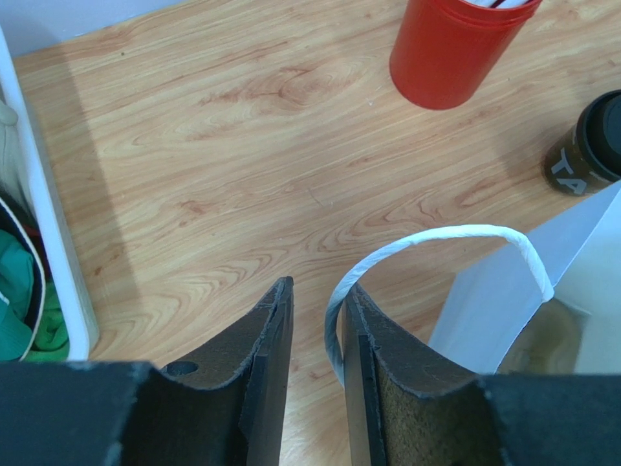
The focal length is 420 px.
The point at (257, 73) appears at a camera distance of 19 in.
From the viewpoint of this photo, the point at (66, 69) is 19 in away.
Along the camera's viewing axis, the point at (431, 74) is 16 in out.
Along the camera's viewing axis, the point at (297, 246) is 17 in out.
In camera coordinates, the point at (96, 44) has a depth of 19 in.
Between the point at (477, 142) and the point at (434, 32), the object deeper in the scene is the point at (477, 142).
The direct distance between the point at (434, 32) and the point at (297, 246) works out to 9 in.
